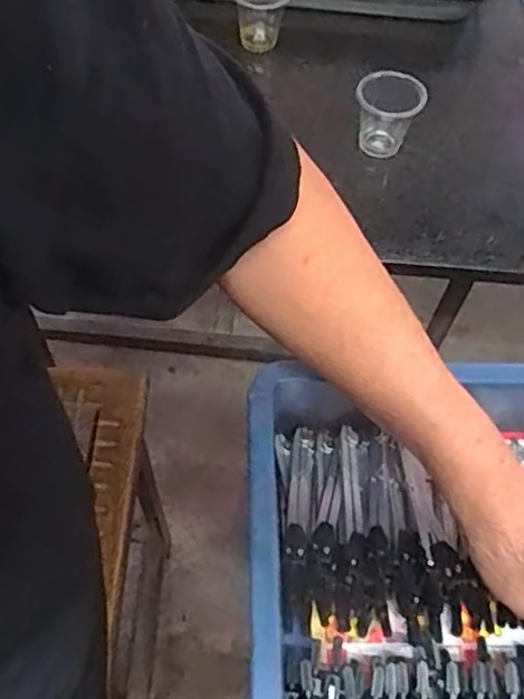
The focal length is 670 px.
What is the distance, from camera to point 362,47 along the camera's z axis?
63.6 cm

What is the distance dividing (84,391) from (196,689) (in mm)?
490

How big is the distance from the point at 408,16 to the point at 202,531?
64.9 cm

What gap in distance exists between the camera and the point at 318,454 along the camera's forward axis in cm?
43.0

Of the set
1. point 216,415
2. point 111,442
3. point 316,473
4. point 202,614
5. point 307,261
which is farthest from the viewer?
point 216,415

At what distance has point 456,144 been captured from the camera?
1.783 feet

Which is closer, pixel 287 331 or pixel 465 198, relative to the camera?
pixel 287 331

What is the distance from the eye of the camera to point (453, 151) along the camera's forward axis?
540 mm

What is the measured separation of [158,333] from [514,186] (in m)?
0.520

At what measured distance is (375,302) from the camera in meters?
0.323

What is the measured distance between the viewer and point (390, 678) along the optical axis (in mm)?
360

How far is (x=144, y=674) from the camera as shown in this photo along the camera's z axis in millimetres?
762

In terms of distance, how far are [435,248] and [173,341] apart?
48.7cm

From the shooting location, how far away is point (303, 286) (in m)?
0.311

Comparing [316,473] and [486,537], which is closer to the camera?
[486,537]

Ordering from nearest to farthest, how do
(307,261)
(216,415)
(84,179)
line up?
(84,179) < (307,261) < (216,415)

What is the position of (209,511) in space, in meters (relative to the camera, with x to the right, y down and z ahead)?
(-0.071, 0.211, 0.895)

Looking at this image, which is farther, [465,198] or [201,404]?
[201,404]

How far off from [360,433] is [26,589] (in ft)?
0.725

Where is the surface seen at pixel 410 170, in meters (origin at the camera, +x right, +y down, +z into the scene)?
(0.119, -0.145, 0.536)

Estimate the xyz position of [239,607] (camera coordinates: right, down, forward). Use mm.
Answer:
(-29, 314, 844)

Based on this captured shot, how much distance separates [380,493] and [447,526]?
51 mm

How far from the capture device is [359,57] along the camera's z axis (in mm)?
634
